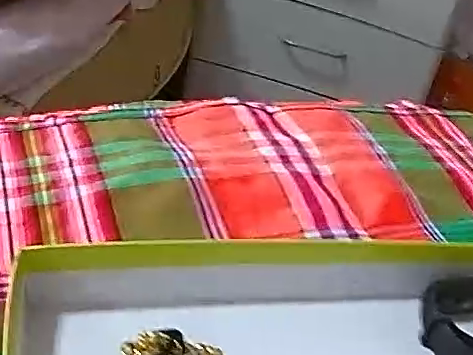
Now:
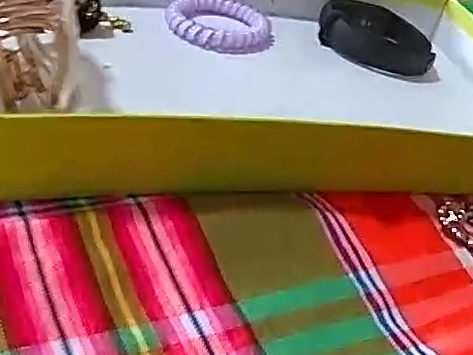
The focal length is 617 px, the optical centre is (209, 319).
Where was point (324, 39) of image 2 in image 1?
[425, 341]
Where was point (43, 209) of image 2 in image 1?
out of view
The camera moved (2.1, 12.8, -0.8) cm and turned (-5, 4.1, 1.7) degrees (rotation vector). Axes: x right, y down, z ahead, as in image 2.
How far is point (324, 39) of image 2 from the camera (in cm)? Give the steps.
Match in image 1: (425, 341)
Lens distortion: too large to triangulate
Depth ≈ 28.9 cm
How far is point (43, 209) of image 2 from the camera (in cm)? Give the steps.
Match in image 1: out of view, so can't triangulate
Depth ≈ 18.3 cm
